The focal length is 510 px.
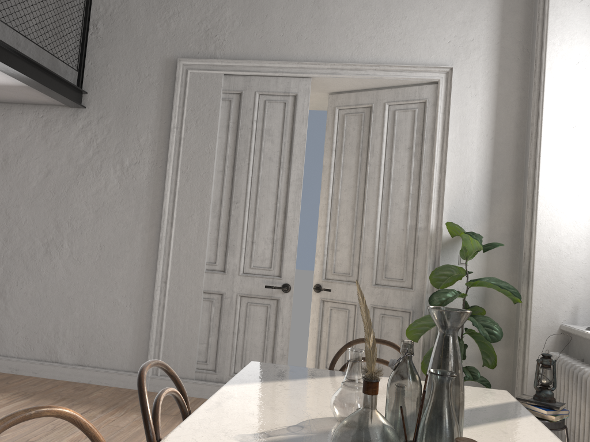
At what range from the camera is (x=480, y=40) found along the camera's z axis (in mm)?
4237

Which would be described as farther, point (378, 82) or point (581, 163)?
point (378, 82)

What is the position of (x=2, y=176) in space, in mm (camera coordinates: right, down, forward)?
(-2723, -451, 4748)

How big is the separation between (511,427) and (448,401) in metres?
0.67

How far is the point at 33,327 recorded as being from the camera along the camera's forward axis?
4.60 meters

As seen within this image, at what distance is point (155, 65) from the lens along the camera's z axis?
4615 millimetres

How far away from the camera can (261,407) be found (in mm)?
1628

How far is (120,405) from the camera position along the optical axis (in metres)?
3.95

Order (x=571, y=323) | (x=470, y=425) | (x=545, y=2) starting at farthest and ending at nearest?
(x=545, y=2)
(x=571, y=323)
(x=470, y=425)

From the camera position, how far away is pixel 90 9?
467 cm

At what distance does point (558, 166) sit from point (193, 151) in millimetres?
2929

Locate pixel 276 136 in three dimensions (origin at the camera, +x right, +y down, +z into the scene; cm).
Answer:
(-16, -78, 446)

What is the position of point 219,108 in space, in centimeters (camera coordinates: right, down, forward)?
(-67, -103, 451)

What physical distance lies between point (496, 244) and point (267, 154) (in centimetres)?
205

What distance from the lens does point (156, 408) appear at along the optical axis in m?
1.41

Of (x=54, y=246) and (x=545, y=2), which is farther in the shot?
(x=54, y=246)

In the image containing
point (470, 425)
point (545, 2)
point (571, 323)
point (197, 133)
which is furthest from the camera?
point (197, 133)

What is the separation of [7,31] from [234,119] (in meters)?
2.40

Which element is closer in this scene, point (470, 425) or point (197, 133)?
point (470, 425)

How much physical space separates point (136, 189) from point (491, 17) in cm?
337

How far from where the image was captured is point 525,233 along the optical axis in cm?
384

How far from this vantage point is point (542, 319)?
368 centimetres

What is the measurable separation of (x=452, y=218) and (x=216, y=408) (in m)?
3.07
